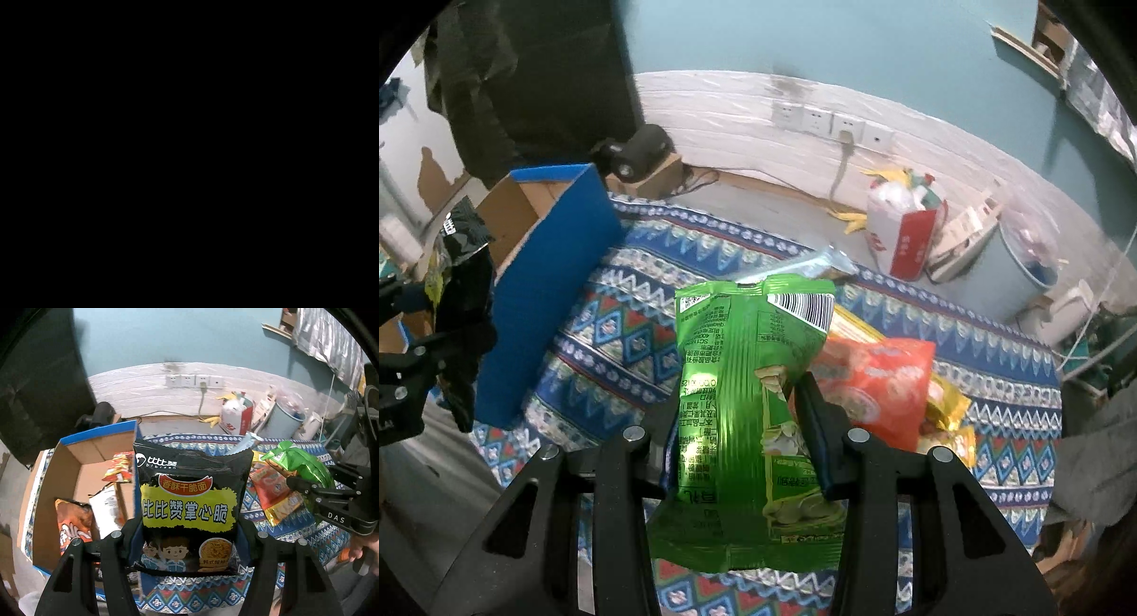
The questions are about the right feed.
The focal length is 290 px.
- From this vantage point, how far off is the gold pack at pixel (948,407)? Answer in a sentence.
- The gold pack at pixel (948,407) lies at roughly 226mm from the camera.
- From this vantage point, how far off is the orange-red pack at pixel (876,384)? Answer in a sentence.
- The orange-red pack at pixel (876,384) lies at roughly 211mm from the camera.
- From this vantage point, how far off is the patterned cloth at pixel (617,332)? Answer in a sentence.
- The patterned cloth at pixel (617,332) lies at roughly 280mm from the camera.
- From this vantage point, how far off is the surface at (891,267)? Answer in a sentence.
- The surface at (891,267) lies at roughly 689mm from the camera.
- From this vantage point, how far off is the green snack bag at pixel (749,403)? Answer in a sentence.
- The green snack bag at pixel (749,403) lies at roughly 83mm from the camera.
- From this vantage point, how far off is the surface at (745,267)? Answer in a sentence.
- The surface at (745,267) lies at roughly 322mm from the camera.
